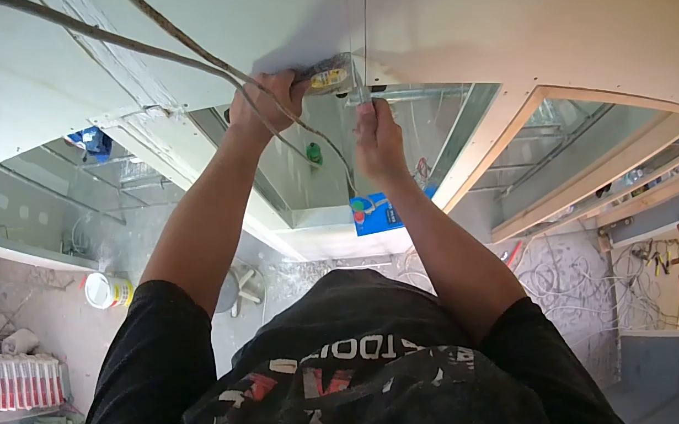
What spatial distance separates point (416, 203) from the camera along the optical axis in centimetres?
44.4

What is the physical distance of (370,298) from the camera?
1.124ft

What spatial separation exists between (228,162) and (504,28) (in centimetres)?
41.8

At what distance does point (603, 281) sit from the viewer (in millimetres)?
2529

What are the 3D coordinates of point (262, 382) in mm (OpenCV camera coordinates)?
(-60, 134, 236)

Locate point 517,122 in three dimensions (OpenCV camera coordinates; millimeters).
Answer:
(388, -195, 650)

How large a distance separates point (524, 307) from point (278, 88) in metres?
0.415

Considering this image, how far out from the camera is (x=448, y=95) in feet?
3.473

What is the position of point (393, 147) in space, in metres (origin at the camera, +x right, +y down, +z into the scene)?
(0.073, -0.087, 0.451)

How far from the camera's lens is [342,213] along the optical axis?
62.47 inches

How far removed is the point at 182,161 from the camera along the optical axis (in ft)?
2.368

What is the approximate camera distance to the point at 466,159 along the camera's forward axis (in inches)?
34.41

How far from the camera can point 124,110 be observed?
0.495m

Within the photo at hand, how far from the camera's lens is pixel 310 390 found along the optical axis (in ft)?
0.767
